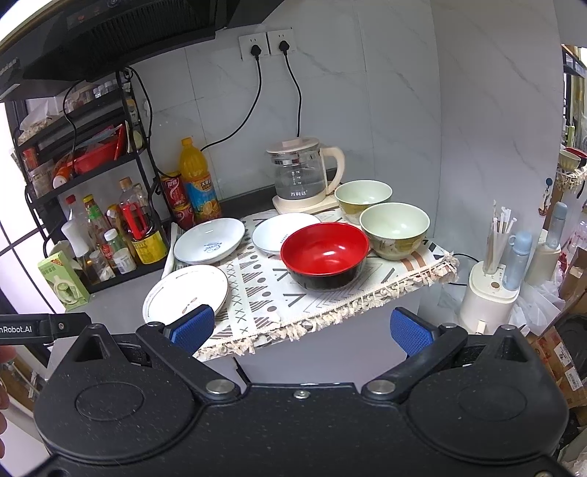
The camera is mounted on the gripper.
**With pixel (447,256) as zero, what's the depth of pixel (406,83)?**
32.3 centimeters

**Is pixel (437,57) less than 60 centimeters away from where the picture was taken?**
no

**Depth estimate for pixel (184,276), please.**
57.6 centimeters

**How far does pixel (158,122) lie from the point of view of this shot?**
66.0 centimeters

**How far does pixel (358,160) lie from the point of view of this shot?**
96.0 centimeters

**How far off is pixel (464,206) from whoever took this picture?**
105.6 centimeters

